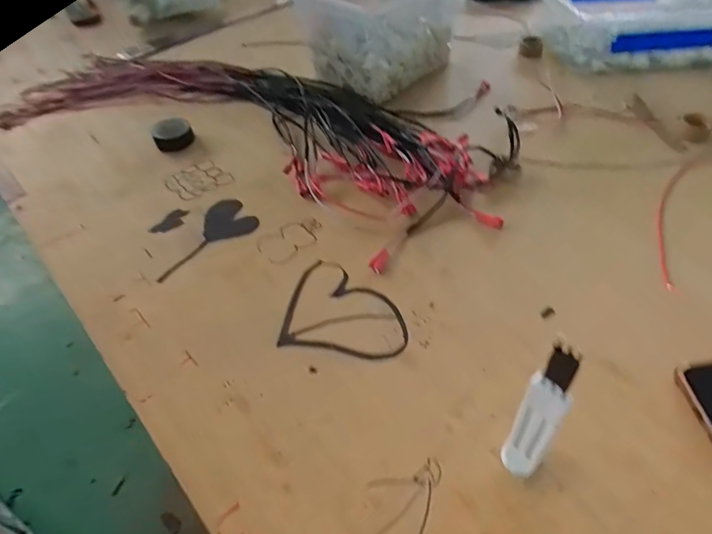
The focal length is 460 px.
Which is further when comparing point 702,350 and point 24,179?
point 24,179

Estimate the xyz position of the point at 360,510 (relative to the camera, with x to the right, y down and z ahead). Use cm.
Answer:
(0.4, 15.6, 30.0)

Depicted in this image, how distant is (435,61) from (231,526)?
1.917ft

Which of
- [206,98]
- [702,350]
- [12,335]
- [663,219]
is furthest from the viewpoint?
[12,335]

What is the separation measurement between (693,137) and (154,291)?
23.48 inches

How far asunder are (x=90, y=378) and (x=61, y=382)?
0.267ft

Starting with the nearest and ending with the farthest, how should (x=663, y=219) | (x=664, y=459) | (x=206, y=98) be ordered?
(x=664, y=459) < (x=663, y=219) < (x=206, y=98)

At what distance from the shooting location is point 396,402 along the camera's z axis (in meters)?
0.342

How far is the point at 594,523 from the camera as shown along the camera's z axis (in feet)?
0.897

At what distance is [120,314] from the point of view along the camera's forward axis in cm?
42.6

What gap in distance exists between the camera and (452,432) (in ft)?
1.062

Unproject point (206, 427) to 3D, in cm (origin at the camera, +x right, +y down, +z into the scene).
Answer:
(-10.8, 11.7, 35.4)

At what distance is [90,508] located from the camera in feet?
3.422

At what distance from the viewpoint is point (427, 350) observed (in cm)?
37.1

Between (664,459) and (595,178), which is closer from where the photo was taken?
(664,459)

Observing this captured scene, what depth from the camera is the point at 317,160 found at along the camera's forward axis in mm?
512

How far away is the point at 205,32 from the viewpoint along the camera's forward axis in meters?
0.780

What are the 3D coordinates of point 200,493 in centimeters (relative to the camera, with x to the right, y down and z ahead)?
(-10.1, 14.9, 31.7)

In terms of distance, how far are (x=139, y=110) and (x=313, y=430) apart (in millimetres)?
536

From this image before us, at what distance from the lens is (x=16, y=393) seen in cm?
123.0

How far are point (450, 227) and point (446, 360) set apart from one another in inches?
5.99

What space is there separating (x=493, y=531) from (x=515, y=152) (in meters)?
0.359

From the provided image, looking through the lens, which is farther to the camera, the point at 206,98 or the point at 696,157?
the point at 206,98
